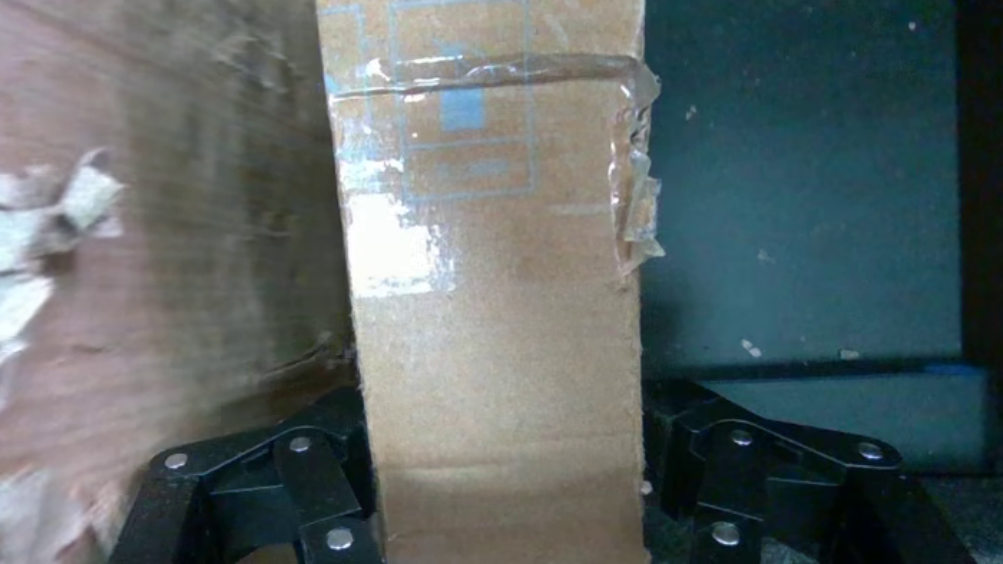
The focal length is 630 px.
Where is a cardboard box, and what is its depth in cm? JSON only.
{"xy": [487, 85], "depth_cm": 11.3}
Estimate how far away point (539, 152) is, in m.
0.12
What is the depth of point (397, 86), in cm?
11.4
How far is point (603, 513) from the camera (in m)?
0.12
